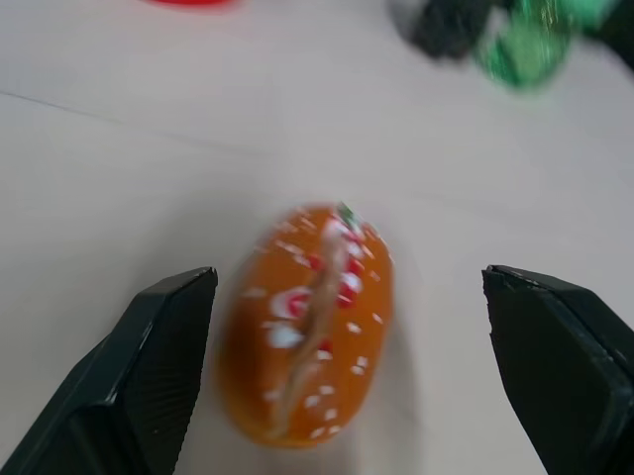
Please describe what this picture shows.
An orange-brown object resembling a small filled bread roll, with pale specks on it, lies on a whitish surface between two black gripper fingers, with blurred red, dark and green items near the top edge.
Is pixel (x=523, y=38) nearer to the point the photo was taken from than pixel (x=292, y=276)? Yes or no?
No
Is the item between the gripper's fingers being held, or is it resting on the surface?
It is resting on the surface.
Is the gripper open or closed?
It is open.
